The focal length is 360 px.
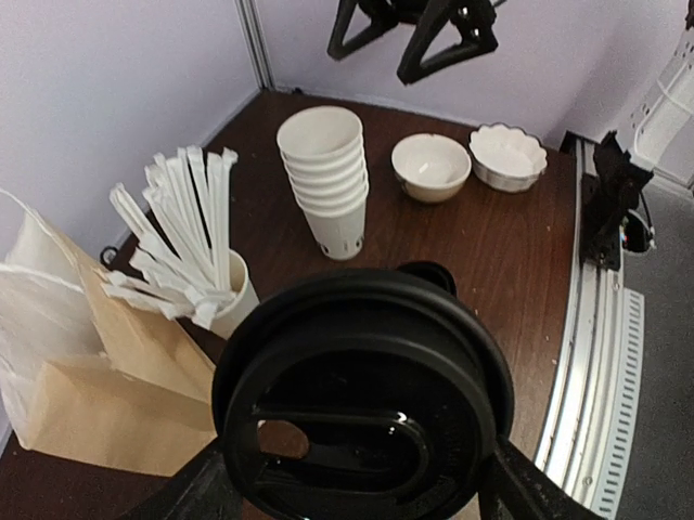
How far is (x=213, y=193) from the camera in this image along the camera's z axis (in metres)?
0.335

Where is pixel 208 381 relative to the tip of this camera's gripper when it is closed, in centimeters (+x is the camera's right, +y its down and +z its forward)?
(-14.8, 5.7, 23.8)

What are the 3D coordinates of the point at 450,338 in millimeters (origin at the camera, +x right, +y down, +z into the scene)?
(22, 16, 84)

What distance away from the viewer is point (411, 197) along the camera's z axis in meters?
0.554

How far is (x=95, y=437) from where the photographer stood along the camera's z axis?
0.192 meters

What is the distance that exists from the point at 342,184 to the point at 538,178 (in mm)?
381

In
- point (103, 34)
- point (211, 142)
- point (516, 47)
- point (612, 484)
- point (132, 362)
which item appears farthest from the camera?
point (211, 142)

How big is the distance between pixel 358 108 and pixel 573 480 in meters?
0.728

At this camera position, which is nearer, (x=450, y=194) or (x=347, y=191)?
(x=347, y=191)

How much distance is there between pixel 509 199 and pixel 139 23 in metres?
0.696

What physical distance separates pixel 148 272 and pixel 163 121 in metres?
0.503

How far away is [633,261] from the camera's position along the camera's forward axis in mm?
457

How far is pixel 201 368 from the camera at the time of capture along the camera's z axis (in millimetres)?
349

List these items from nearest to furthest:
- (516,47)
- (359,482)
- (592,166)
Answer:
(359,482) < (516,47) < (592,166)

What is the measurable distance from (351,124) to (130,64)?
443 mm

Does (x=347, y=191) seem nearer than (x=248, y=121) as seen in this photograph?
Yes

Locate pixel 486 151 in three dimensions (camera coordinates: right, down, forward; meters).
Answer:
(0.221, -0.205, 0.574)

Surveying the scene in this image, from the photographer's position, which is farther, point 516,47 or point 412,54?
point 516,47

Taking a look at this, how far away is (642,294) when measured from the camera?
0.426 m

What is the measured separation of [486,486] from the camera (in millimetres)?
83

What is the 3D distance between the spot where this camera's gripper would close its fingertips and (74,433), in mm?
209

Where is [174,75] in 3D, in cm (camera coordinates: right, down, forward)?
(-34.9, -37.4, 56.9)

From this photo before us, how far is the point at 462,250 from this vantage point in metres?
0.495

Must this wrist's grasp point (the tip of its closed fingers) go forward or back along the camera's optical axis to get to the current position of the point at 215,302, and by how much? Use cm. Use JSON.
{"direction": "forward", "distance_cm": 16.8}

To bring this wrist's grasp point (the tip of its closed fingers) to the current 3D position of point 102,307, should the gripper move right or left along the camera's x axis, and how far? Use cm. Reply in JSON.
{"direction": "left", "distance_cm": 16.9}

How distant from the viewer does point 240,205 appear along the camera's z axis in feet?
1.894

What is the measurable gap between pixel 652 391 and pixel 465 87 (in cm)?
62.9
